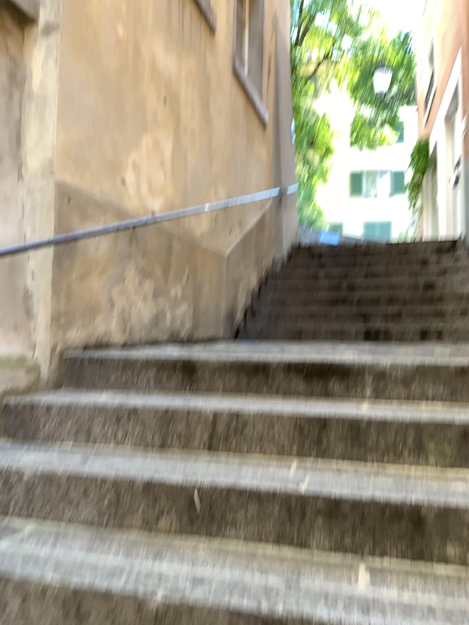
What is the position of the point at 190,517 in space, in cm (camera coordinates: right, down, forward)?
(-13, 58, 146)

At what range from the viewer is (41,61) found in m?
2.32

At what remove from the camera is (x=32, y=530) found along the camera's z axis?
5.00 ft

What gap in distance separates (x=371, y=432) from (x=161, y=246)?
80.5 inches

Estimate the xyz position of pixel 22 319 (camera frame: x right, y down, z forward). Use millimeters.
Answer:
(-883, 38, 2158)

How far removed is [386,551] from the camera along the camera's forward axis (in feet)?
4.36

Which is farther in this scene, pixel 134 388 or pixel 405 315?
pixel 405 315

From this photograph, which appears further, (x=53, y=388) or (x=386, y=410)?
(x=53, y=388)

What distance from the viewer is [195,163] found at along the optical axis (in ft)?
12.8

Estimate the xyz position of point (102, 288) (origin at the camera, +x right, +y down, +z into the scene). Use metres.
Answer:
(-0.66, -0.11, 2.59)

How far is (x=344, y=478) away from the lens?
1.51m

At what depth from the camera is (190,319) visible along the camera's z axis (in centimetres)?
375

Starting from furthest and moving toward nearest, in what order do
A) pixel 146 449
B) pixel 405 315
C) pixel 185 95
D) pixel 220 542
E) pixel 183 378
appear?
pixel 405 315 > pixel 185 95 > pixel 183 378 > pixel 146 449 > pixel 220 542

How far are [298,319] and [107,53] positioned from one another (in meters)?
2.89

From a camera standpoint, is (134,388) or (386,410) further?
(134,388)

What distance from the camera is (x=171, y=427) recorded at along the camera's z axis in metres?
1.80

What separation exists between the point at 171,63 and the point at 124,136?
3.19ft

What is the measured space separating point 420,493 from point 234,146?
413 centimetres

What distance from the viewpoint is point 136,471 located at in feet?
5.09

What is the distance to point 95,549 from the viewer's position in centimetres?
138

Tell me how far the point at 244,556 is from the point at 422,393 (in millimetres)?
913

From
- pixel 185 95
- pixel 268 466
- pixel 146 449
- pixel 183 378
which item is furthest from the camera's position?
pixel 185 95

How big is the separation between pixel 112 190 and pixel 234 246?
2.24 meters
